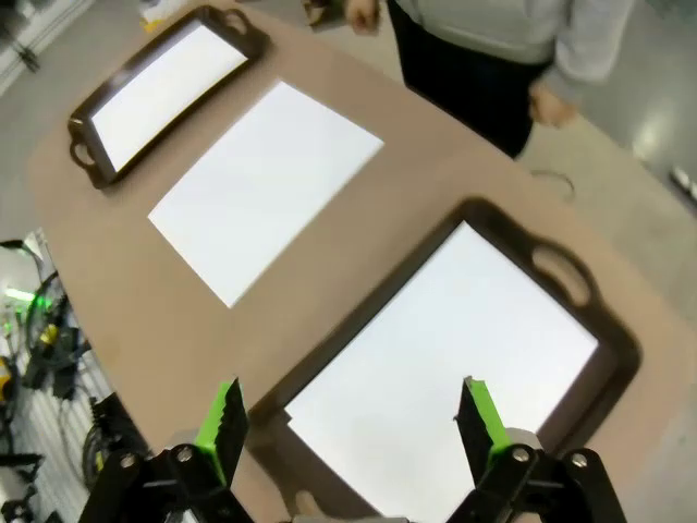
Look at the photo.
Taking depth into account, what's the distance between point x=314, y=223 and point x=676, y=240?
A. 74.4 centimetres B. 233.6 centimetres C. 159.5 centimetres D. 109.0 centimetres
C
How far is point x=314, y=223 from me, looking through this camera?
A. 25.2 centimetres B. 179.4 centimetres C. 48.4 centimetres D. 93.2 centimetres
C
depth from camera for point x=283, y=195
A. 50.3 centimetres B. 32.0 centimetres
A
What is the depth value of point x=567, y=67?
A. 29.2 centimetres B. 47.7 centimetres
B
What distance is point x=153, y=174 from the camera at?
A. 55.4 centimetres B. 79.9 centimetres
A
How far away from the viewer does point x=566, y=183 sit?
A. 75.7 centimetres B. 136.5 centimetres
B
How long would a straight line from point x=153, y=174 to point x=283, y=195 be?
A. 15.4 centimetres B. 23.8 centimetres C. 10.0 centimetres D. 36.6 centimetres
B
